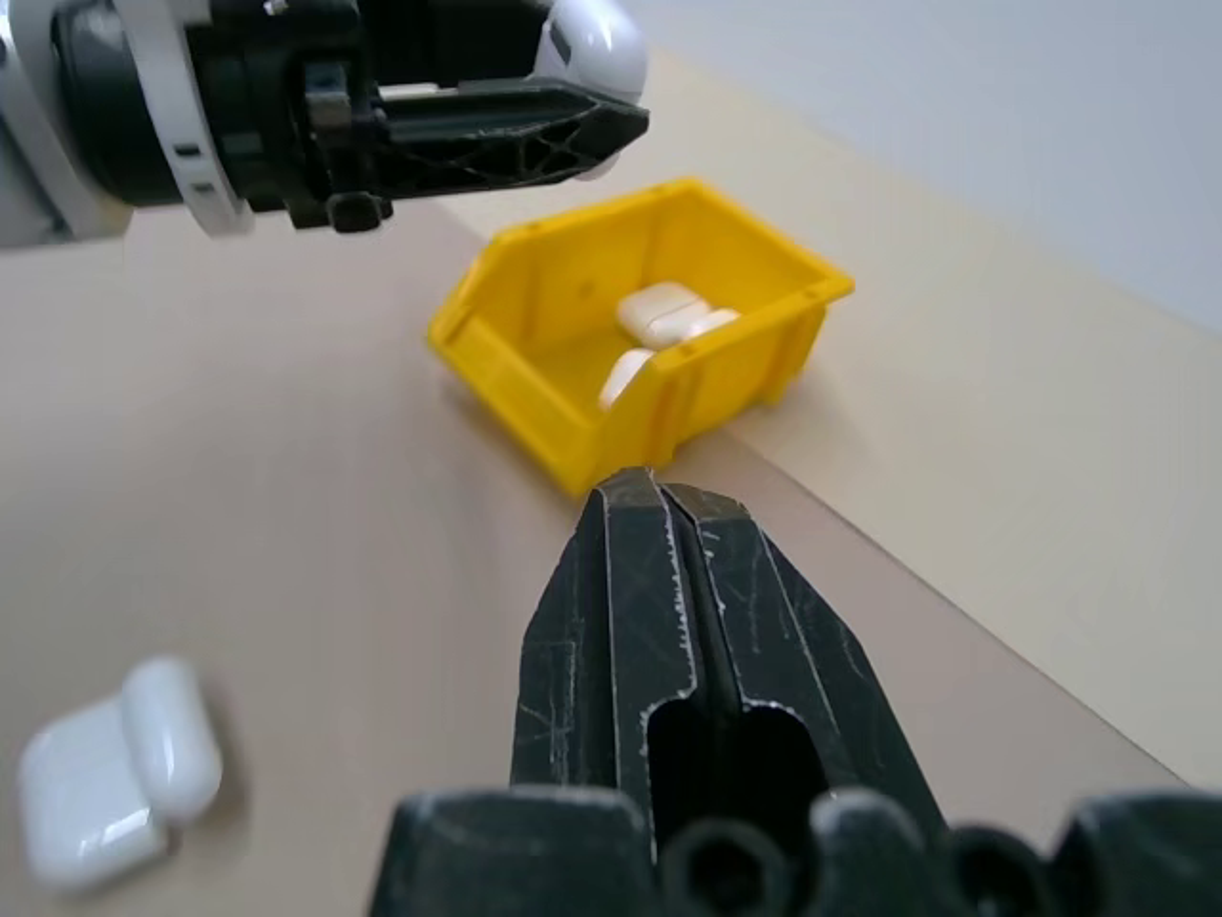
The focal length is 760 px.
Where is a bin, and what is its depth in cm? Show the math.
Position in the image: (527, 329)
Opposite edges: (549, 218), (734, 413)
Size in pixels = sqrt((734 - 549)^2 + (413 - 218)^2) = 269 px
Physical size: about 13.0 cm
Depth = focal length * physical size / size in pixels = 760 * 13.0 / 269 = 36.7 cm
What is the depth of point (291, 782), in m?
0.235
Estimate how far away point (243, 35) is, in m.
0.164
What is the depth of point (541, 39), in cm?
20.1
